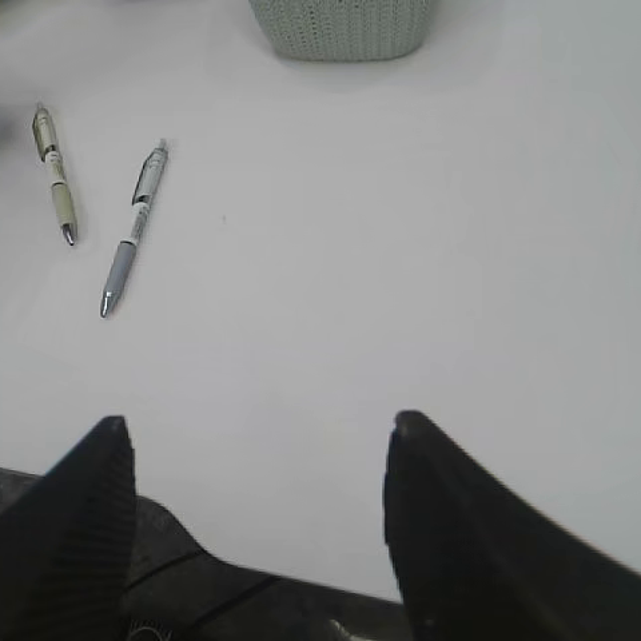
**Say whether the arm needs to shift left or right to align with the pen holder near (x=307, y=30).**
right

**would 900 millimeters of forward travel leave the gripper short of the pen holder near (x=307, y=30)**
No

